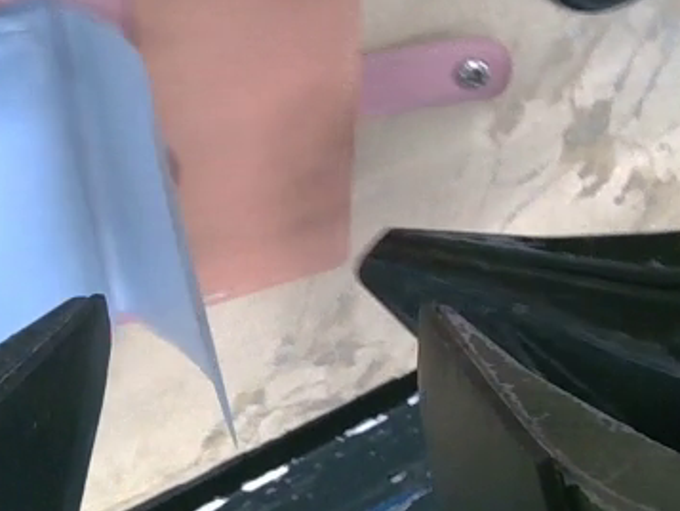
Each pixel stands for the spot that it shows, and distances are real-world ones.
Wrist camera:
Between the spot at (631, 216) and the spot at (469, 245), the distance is 0.197 metres.
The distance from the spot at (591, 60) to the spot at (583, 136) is 0.033 metres.
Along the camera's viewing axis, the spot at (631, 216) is 0.365 metres out.
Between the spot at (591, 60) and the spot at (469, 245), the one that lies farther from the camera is the spot at (591, 60).
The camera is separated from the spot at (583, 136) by 0.313 metres.
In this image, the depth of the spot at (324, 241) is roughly 0.255 metres.
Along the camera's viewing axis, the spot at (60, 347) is 0.115 metres out.
